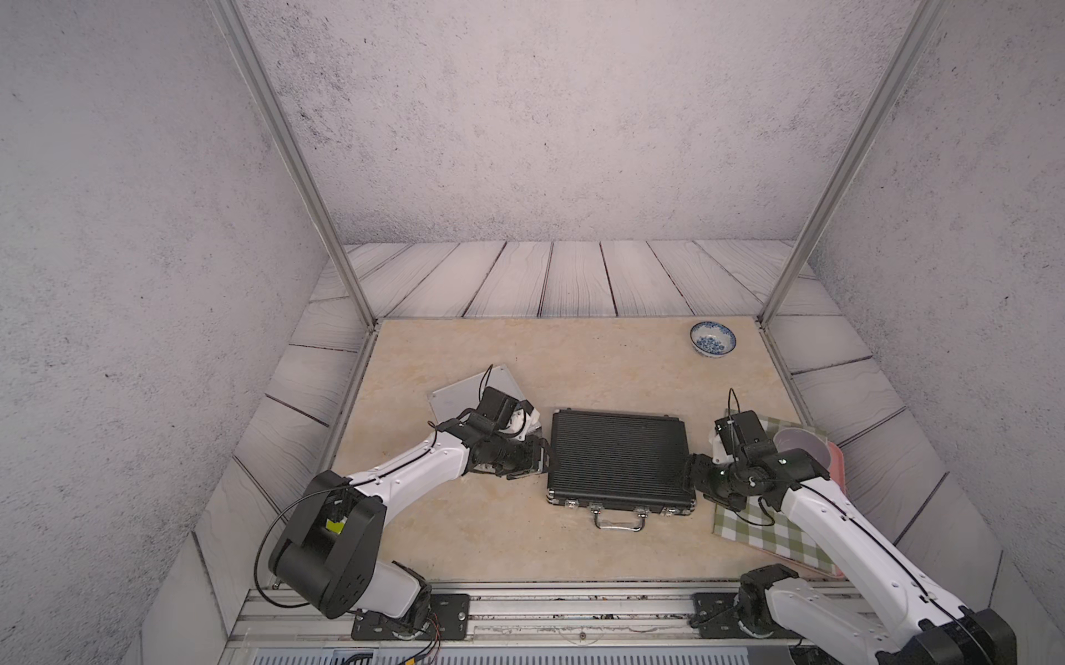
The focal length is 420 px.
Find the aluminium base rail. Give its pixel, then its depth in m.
(447, 619), 0.739 m
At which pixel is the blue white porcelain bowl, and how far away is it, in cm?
(714, 340), 115.7 cm
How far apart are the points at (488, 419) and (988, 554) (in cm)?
80.0
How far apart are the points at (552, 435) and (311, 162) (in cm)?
79.8
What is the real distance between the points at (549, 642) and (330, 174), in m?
1.046
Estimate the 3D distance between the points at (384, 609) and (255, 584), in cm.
22.3
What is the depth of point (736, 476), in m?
0.656
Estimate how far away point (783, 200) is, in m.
0.987
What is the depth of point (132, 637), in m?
0.560
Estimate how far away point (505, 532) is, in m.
0.851
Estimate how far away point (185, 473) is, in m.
0.633
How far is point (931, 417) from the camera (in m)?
0.744
